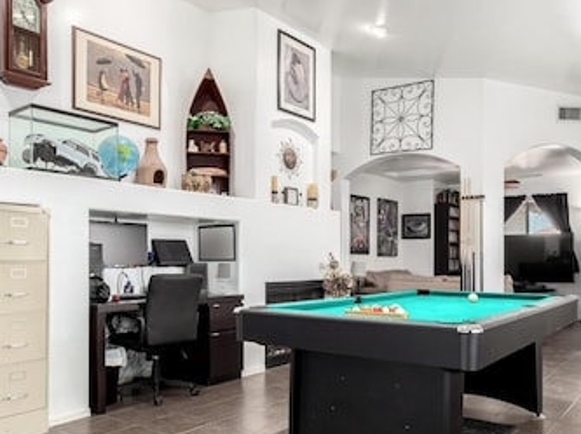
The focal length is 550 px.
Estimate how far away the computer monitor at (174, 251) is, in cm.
507.4
